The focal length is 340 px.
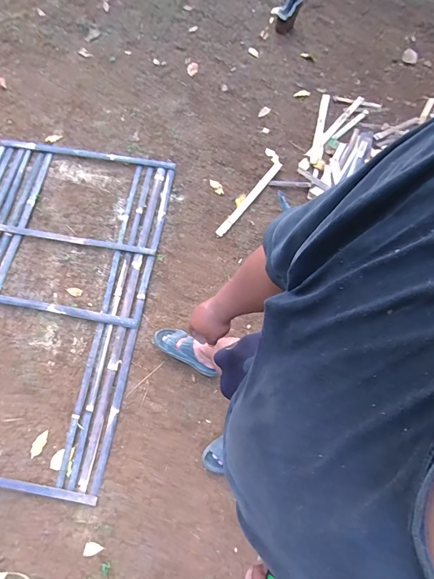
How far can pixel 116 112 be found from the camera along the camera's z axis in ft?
5.98

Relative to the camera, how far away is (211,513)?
3.849 ft

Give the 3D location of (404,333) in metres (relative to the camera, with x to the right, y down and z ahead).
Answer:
(0.091, 0.023, 0.178)

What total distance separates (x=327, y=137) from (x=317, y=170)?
0.20 meters

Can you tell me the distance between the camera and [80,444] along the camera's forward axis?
3.980 feet

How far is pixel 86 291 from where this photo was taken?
4.715 feet

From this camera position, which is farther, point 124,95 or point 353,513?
point 124,95

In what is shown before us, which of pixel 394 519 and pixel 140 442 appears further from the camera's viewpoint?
pixel 140 442

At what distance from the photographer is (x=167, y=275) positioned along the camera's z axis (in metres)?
1.48

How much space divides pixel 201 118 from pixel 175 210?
569 millimetres

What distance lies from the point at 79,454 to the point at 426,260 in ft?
4.41

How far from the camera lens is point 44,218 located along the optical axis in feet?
5.08

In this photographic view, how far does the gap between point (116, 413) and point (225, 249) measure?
2.669 feet

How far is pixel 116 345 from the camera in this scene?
1.35 metres

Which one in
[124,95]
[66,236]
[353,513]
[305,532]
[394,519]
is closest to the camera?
[394,519]

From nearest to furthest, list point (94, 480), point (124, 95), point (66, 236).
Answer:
point (94, 480) < point (66, 236) < point (124, 95)

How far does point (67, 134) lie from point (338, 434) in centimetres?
191.8

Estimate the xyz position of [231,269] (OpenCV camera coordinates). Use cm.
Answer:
(5.6, -7.9, 151.1)

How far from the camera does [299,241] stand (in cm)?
33.8

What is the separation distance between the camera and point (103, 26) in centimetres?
202.3

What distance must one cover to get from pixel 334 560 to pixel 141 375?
1.20 meters

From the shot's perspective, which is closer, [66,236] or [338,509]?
[338,509]

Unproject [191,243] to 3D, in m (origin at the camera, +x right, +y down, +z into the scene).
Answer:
(-0.120, -0.198, 1.541)
